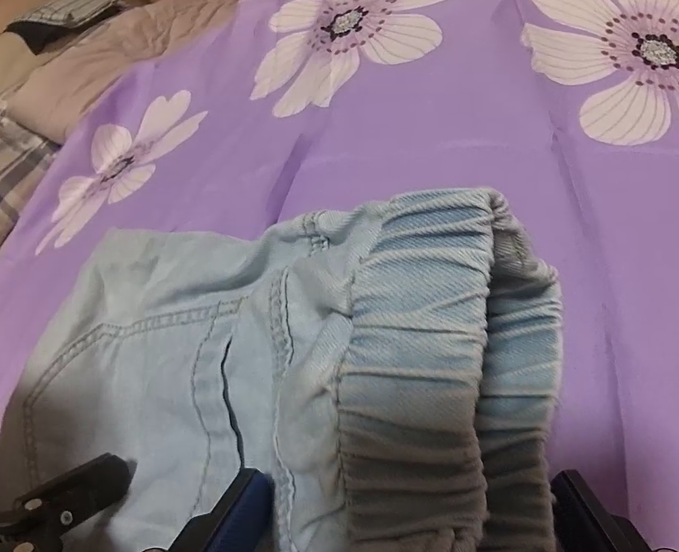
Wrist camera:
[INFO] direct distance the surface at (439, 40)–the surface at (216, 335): 31.3 cm
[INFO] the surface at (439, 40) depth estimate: 31.8 cm
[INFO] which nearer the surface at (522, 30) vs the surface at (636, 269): The surface at (636, 269)
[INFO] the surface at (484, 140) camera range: 23.2 cm
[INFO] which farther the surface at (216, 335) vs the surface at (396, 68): The surface at (396, 68)
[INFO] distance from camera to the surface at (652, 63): 23.1 cm
